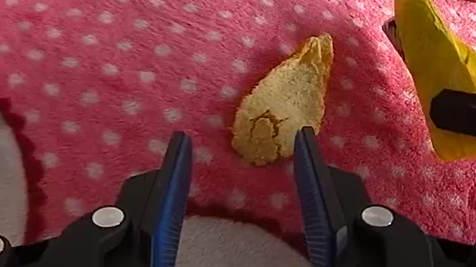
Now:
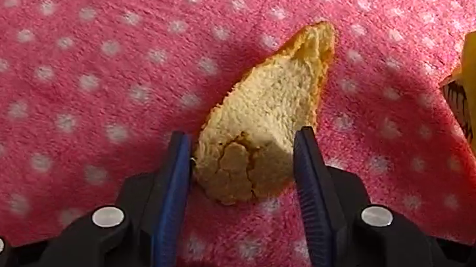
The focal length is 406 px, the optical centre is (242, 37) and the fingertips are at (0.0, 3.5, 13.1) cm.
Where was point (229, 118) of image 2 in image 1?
[256, 102]
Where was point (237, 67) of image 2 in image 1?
[261, 67]
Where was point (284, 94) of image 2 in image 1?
[297, 88]
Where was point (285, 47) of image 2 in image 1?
[296, 53]
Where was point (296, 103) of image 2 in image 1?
[307, 94]
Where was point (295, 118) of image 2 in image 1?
[307, 104]
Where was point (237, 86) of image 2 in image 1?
[261, 81]
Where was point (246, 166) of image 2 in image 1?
[272, 134]
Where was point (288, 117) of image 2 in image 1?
[302, 103]
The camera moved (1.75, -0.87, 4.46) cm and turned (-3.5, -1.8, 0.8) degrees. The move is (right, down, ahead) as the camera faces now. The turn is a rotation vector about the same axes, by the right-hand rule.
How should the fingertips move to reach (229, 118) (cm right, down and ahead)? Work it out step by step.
In image 1: (256, 102)
Lens distortion: small
Without the rotation = (256, 102) rotated by (3.5, 1.8, -0.8) degrees = (269, 77)
Disparity in y = 77 - 118 = -41 px
Pixels from centre = 77 - 37 = 40 px
Depth = (focal length * move down - pixels from centre * move ahead) / disparity = (406 * (-0.87) - 40 * 4.46) / (-41) = (-353.22 - 178.4) / (-41) = -531.62 / (-41) = 13.0 cm
Right of the camera = (x - centre x) * depth / focal length = (229 - 242) * 13.0 / 406 = -0.4 cm
Down from the camera = (y - centre y) * depth / focal length = (118 - 37) * 13.0 / 406 = 2.6 cm
From the fingertips = (right, down, depth) - fingertips = (-0.4, 2.6, 13.0) - (0.0, 3.5, 13.1) = (-0.4, -0.9, -0.1) cm
Between the fingers? yes
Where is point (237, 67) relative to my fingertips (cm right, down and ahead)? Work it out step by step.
In image 1: (261, 67)
Lens distortion: small
Without the rotation = (261, 67) rotated by (3.5, 1.8, -0.8) degrees = (274, 42)
Disparity in x = 274 - 237 = 37 px
Pixels from centre = 274 - 242 = 32 px
Depth = (focal length * move right - pixels from centre * move ahead) / disparity = (406 * 1.75 - 32 * 4.46) / 37 = (710.5 - 142.72) / 37 = 567.78 / 37 = 15.3 cm
Right of the camera = (x - centre x) * depth / focal length = (237 - 242) * 15.3 / 406 = -0.2 cm
Down from the camera = (y - centre y) * depth / focal length = (67 - 37) * 15.3 / 406 = 1.1 cm
From the fingertips = (right, down, depth) - fingertips = (-0.2, 1.1, 15.3) - (0.0, 3.5, 13.1) = (-0.2, -2.4, 2.2) cm
Between the fingers? no
